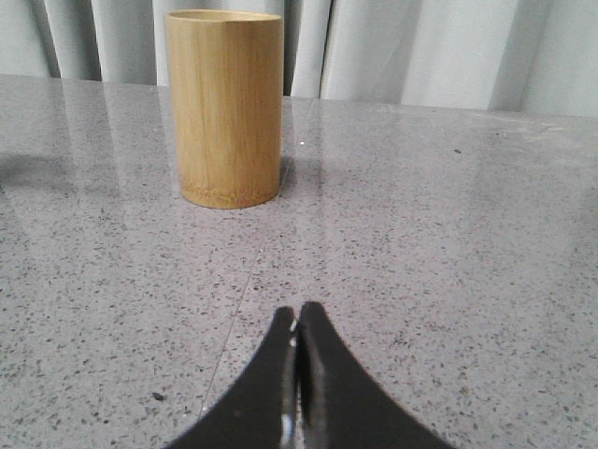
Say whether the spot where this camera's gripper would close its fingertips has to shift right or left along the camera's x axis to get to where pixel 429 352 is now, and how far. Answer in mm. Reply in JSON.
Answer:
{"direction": "right", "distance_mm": 59}

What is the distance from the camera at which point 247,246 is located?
29.4 cm

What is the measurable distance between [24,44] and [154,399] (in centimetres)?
67.5

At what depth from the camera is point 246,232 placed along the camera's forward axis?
1.017ft

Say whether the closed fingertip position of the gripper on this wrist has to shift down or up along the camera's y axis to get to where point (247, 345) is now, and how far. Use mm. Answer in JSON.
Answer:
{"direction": "down", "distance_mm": 30}

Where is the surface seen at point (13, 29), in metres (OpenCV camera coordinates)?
(-0.415, -0.266, 0.661)

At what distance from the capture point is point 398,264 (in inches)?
11.12

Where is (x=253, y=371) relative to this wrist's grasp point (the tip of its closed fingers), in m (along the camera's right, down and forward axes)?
(-0.009, -0.004, -0.035)

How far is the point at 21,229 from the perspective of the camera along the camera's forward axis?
30.3 centimetres

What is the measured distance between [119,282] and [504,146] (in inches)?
16.38

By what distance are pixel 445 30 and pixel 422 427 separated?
64.8 cm

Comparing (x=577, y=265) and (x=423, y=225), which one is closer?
(x=577, y=265)

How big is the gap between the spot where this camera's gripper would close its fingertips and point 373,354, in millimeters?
108

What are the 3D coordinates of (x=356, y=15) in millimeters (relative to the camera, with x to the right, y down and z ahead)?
(71, -262, 607)

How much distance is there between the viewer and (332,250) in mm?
294

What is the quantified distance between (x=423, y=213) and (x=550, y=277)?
0.320 ft

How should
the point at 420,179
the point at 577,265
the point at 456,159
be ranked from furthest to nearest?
1. the point at 456,159
2. the point at 420,179
3. the point at 577,265

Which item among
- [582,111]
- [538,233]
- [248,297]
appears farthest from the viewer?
[582,111]

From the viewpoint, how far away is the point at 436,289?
0.856 ft

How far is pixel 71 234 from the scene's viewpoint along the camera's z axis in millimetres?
300

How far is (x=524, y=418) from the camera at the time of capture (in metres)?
0.19

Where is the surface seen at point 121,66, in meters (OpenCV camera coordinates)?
(-0.269, -0.219, 0.683)

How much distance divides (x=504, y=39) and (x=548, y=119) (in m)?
0.12

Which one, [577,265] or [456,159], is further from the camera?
[456,159]

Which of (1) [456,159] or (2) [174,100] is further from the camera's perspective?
(1) [456,159]

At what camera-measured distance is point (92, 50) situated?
27.26 inches

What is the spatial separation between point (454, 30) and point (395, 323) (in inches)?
20.16
